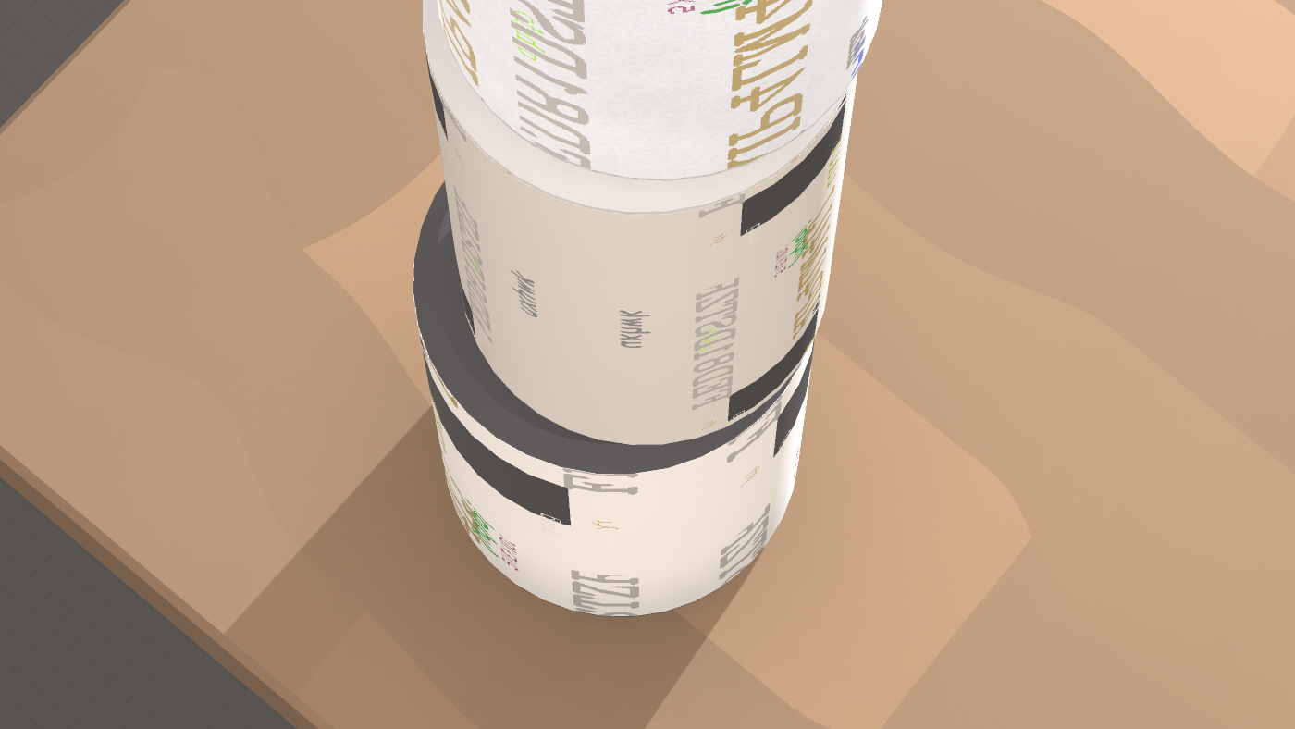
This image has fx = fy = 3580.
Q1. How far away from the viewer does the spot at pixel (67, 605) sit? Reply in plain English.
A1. Roughly 166.0 cm from the viewpoint.

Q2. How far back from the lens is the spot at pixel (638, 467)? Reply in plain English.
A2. It's 63.9 cm away.

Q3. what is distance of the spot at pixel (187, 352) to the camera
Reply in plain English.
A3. It's 75.8 cm away.

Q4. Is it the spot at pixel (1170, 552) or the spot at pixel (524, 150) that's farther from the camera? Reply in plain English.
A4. the spot at pixel (1170, 552)

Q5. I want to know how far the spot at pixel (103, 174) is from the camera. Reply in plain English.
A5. Estimated at 77.1 cm.

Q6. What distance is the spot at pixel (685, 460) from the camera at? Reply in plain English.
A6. It's roughly 64.0 cm from the lens.

